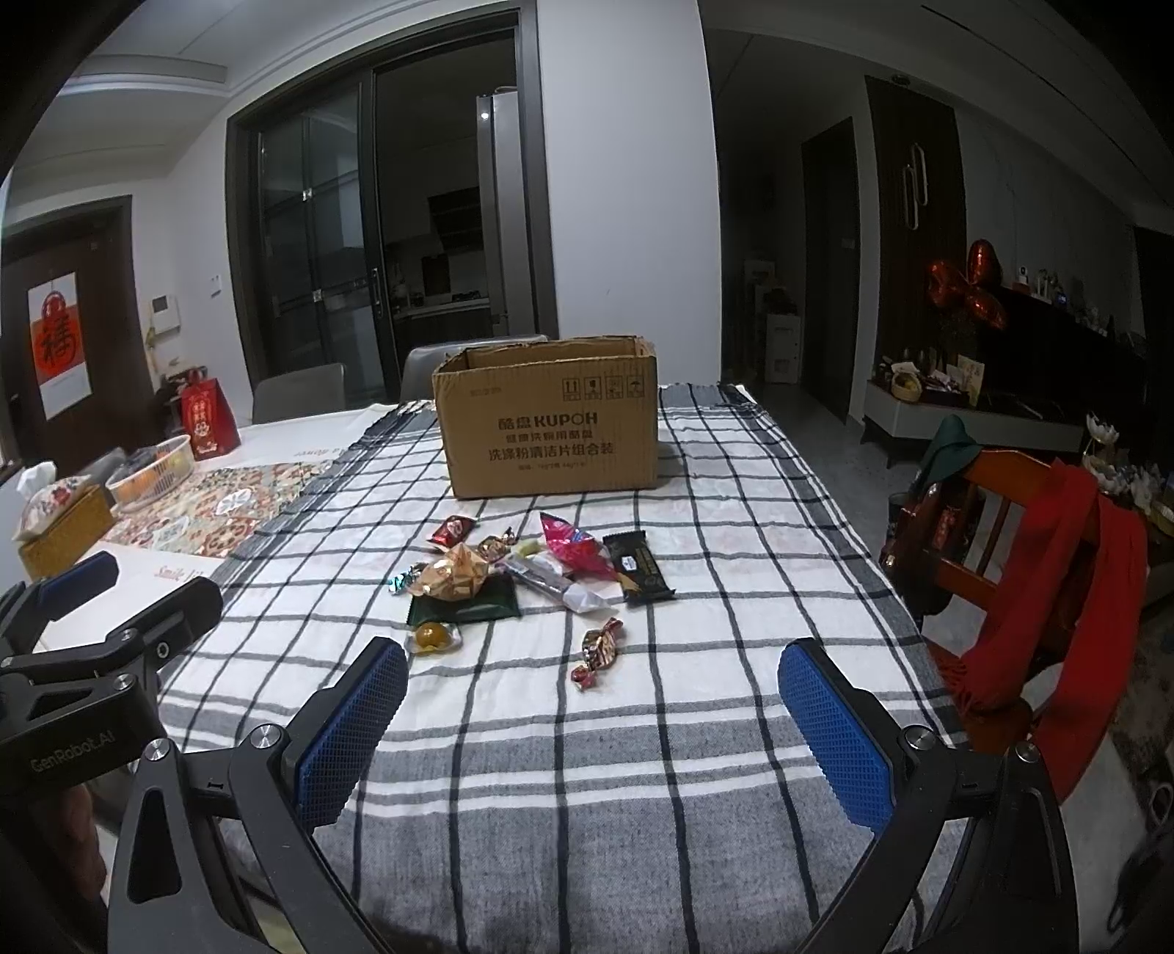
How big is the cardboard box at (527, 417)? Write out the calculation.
Actual size ≈ 23.3 cm
Endpoints: (439, 422), (657, 410)
Apparent size = √((657 - 439)² + (422 - 410)²) = 218 px
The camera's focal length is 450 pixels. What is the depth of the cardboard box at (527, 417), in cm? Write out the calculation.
Depth = focal length × actual size / apparent size = 450 × 23.3 / 218 = 48.1 cm
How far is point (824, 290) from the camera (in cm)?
275.2
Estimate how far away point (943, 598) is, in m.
0.528
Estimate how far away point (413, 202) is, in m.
3.038
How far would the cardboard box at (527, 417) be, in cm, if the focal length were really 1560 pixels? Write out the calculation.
Depth = focal length × actual size / apparent size = 1560 × 23.3 / 218 = 166.7 cm
